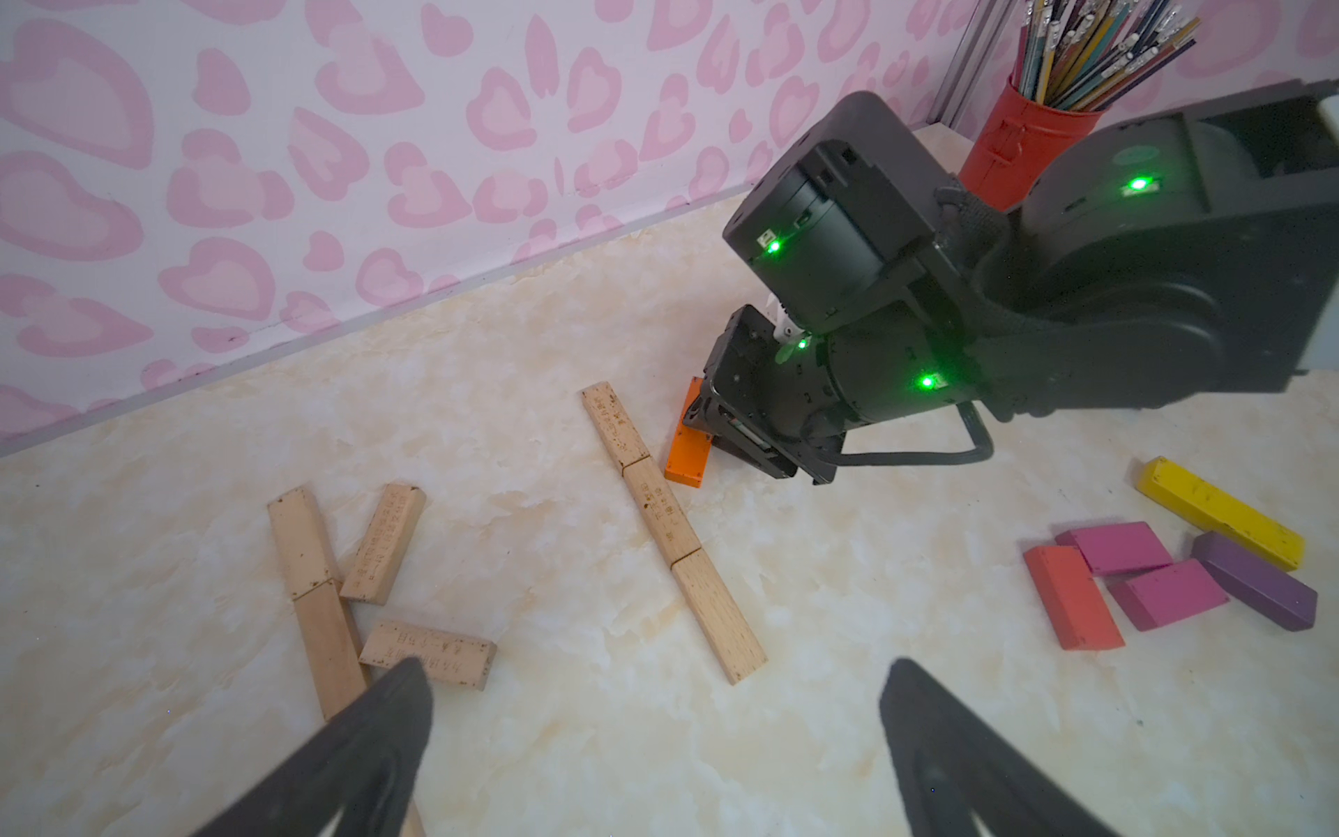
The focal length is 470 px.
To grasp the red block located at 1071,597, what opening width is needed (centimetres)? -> 3.5 centimetres.
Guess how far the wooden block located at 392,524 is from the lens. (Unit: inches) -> 12.7 inches.
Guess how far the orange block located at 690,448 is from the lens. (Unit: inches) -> 14.2 inches.
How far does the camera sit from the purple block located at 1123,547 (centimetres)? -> 32.3 centimetres.
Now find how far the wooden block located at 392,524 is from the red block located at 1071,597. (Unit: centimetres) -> 45.5 centimetres.
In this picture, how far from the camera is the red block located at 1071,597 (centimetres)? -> 30.5 centimetres.
